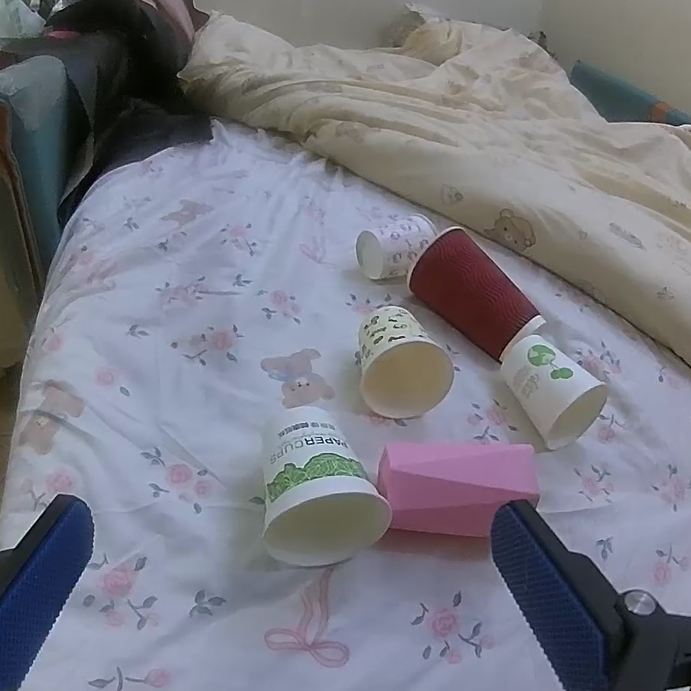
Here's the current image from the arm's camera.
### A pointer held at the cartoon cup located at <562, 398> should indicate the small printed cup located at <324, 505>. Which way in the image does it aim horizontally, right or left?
Left.

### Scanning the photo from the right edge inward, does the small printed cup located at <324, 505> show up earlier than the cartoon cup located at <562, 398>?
No.

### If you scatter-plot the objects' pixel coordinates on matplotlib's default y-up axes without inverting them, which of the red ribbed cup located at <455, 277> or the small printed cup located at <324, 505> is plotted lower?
The red ribbed cup.

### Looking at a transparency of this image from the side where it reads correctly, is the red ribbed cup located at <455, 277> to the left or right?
Right.

